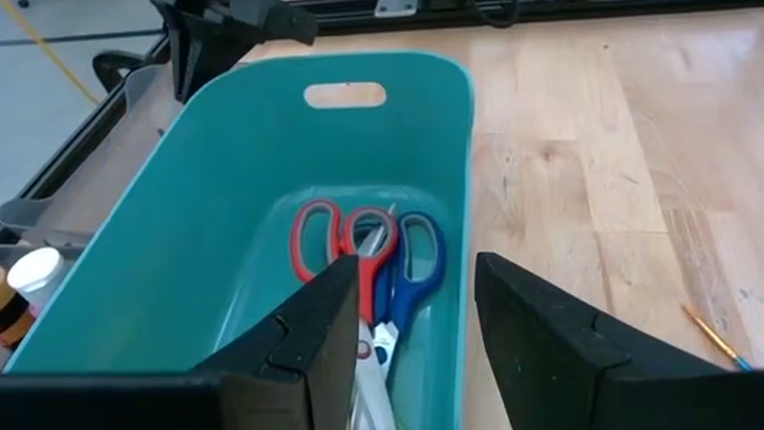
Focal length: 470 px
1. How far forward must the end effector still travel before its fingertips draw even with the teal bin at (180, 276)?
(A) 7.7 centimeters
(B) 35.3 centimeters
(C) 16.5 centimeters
C
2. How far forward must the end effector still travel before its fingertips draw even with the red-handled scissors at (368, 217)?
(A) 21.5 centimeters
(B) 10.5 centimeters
A
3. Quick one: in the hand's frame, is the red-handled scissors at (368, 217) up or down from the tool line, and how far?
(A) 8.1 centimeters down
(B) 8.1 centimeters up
A
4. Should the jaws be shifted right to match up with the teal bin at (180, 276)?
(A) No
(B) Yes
A
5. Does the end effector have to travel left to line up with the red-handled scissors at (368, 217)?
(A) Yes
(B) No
A
